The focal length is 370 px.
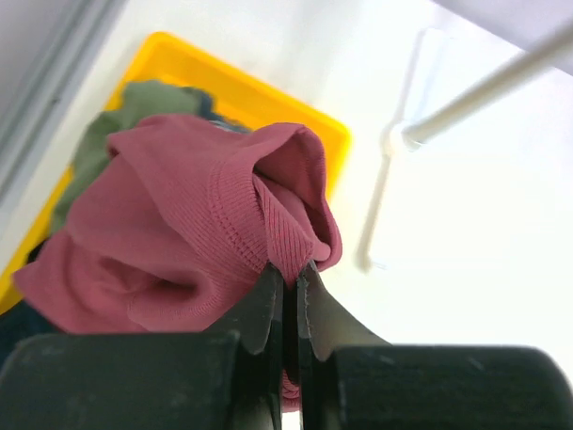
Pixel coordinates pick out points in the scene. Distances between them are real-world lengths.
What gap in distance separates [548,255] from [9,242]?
685mm

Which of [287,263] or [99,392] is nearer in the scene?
[99,392]

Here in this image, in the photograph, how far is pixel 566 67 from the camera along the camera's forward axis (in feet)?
1.976

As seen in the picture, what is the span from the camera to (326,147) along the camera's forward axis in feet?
1.441

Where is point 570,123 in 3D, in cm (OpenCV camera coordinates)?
(45.9, -14.7, 58.5)

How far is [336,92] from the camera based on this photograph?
49.5 centimetres

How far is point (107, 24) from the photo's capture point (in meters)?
0.453

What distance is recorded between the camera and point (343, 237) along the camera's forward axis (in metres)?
0.460

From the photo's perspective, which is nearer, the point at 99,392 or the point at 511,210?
the point at 99,392

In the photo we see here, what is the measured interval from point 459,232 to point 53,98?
541 mm

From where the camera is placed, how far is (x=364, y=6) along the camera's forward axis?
1.744ft

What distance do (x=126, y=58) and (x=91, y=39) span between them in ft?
0.191

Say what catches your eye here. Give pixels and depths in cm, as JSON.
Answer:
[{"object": "olive-green garment", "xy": [144, 100], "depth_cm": 30.9}]

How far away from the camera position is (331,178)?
40.5cm

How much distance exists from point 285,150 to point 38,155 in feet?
1.240

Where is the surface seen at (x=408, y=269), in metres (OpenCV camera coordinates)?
(0.158, 0.071, 0.472)

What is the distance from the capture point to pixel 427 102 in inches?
20.76

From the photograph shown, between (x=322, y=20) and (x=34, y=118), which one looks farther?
(x=322, y=20)
